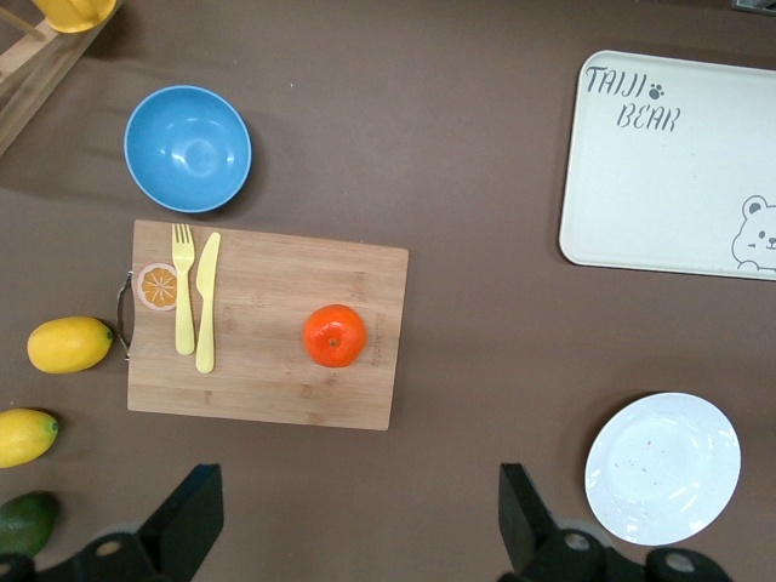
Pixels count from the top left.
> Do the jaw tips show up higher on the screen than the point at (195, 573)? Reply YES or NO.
YES
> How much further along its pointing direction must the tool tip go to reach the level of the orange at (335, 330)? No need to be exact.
38cm
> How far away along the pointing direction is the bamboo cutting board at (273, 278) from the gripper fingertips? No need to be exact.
42cm
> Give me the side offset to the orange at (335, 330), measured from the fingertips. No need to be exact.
6cm left
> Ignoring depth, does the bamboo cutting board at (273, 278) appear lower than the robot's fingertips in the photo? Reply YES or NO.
NO
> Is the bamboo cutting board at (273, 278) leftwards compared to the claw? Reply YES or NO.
YES
